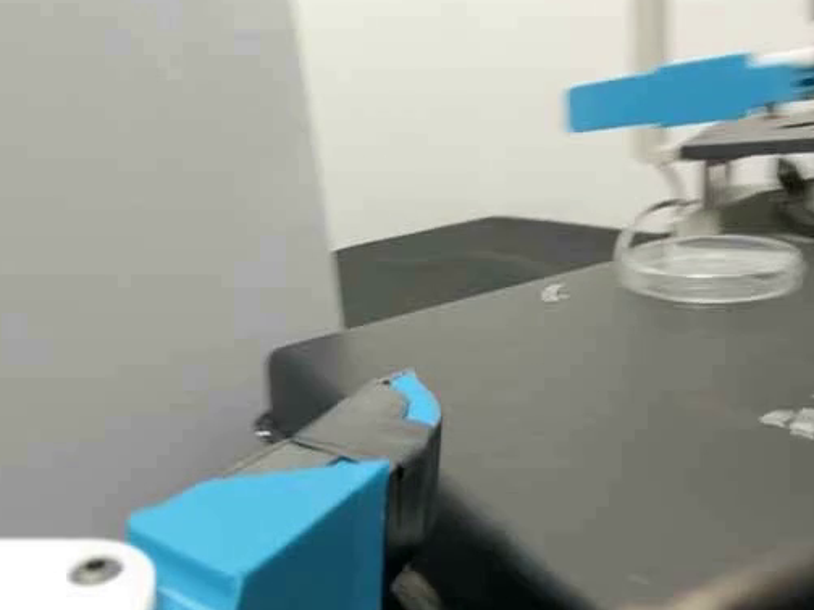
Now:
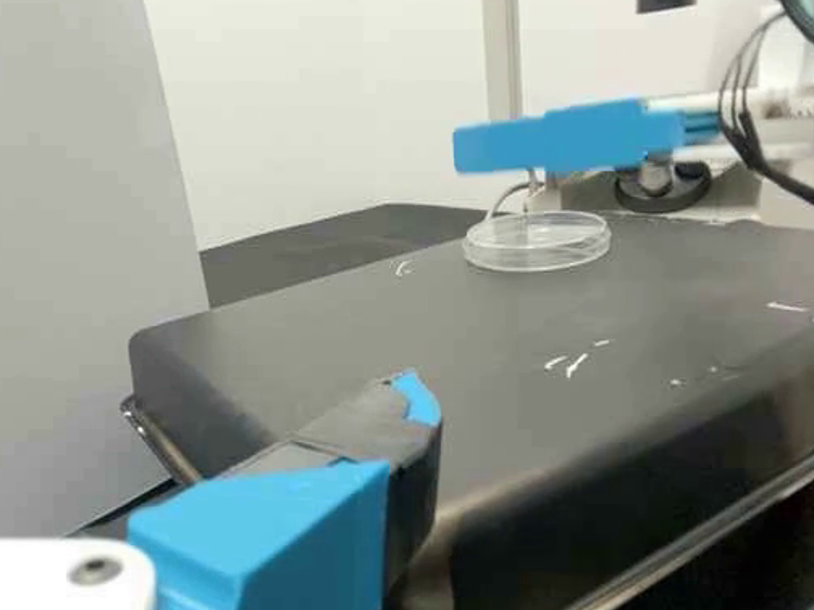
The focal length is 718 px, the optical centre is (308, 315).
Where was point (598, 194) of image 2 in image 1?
[762, 217]
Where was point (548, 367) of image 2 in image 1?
[768, 422]
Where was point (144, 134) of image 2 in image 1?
[287, 145]
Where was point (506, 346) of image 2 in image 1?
[707, 392]
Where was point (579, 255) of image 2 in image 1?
[763, 288]
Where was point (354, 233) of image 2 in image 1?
[457, 243]
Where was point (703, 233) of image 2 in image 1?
out of view
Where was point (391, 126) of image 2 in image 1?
[499, 134]
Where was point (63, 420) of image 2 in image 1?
[194, 434]
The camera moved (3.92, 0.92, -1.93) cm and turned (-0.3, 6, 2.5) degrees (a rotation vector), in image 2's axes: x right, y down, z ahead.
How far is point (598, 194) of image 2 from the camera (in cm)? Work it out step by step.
Match in image 1: (762, 217)
Lens distortion: too large to triangulate
Estimated depth: about 68.3 cm
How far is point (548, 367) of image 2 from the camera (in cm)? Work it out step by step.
Match in image 1: (768, 422)
Lens distortion: too large to triangulate
Estimated depth: about 29.7 cm
